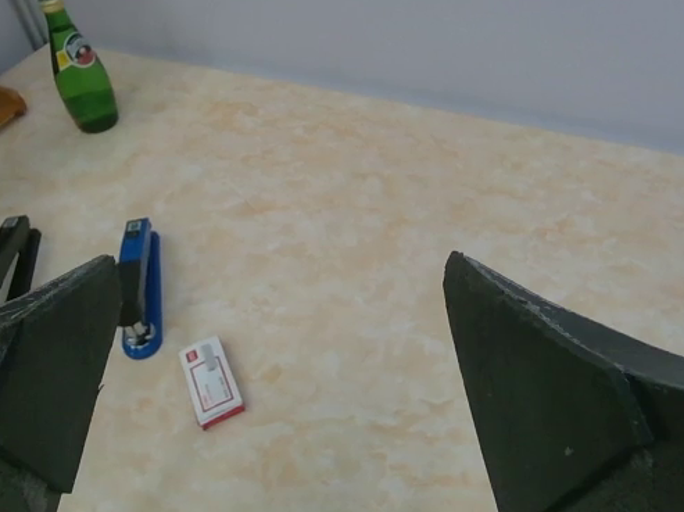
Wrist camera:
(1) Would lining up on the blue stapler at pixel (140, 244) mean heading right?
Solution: No.
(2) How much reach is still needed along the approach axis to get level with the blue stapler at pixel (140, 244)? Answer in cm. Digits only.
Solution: 22.5
